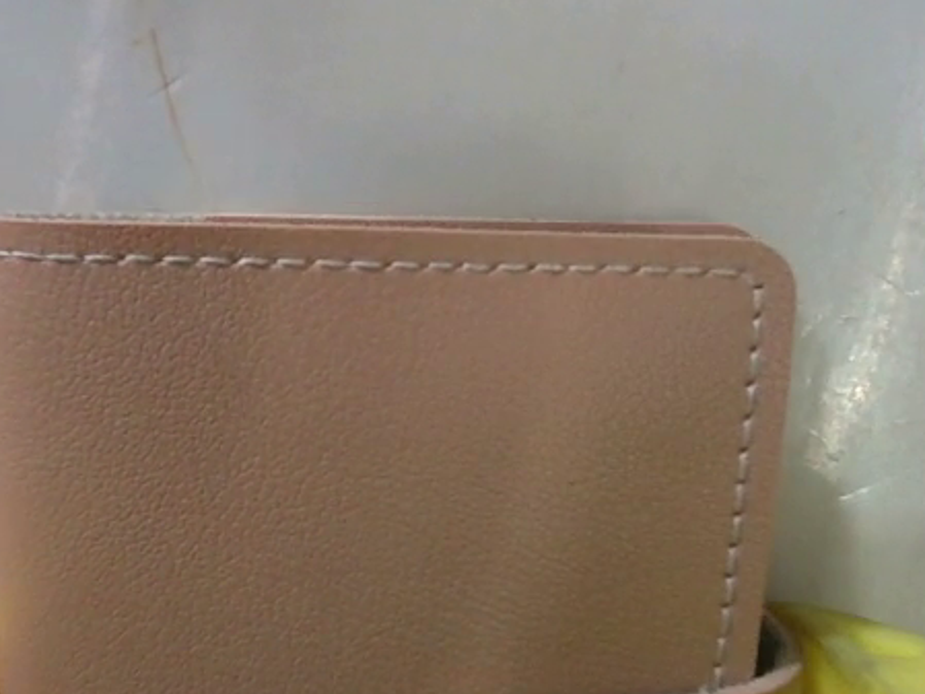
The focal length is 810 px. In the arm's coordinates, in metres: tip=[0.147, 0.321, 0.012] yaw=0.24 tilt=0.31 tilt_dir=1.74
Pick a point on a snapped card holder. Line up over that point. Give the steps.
Snapped card holder: pixel (355, 499)
Going straight down, the gripper lands at: (403, 643)
Error right in the image ≈ -0.005 m
Error up in the image ≈ 0.026 m
Image right, in the arm's axes = (cos(yaw), sin(yaw)) = (cos(0.24), sin(0.24)) = (0.971, 0.238)
Image up, in the arm's axes = (-sin(yaw), cos(yaw)) = (-0.238, 0.971)
Move = error right × image right + error up × image up = -0.005 × (0.971, 0.238) + 0.026 × (-0.238, 0.971) = (-0.011, 0.024) m
Target = tip + move = (0.147, 0.321) + (-0.011, 0.024) = (0.136, 0.345) m
Distance to move = √((-0.011)² + 0.024²) = 0.026 m
Already lined up (within 0.02 m)? 0.026 ≥ 0.02, so no
